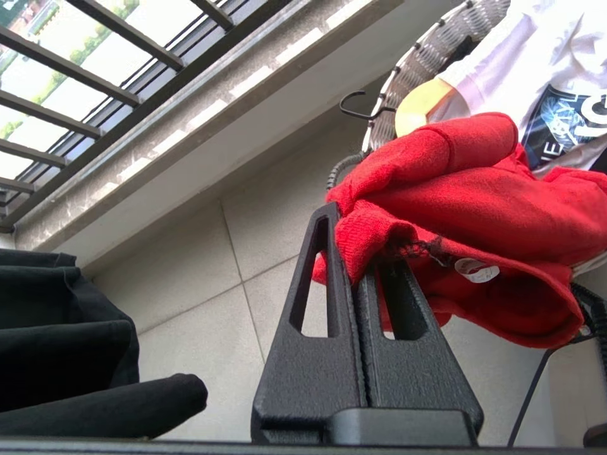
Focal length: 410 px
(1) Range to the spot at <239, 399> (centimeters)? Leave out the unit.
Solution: 101.0
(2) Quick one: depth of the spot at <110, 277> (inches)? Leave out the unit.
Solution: 52.3
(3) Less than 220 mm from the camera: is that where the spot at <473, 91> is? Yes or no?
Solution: no
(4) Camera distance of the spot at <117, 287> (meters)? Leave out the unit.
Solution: 1.303
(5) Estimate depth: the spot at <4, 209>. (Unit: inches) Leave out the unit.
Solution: 41.6
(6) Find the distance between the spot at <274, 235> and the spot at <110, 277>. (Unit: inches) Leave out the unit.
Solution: 25.2
